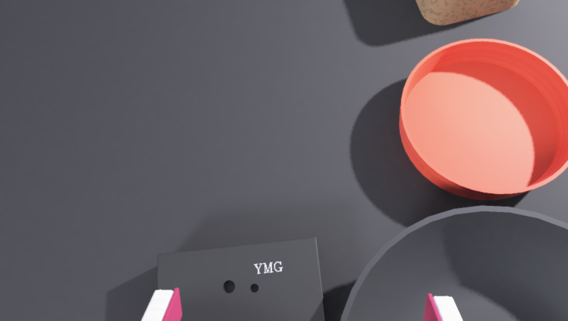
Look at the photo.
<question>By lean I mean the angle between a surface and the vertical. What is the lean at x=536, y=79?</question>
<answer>7°</answer>
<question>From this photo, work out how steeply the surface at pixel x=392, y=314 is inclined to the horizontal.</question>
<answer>36°</answer>
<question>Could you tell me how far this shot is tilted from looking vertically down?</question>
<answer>21°</answer>
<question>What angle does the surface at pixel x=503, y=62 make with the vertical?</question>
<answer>8°</answer>
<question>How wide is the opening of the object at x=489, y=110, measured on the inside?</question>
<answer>10 cm</answer>
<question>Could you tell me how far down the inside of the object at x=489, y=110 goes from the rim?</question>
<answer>2 cm</answer>
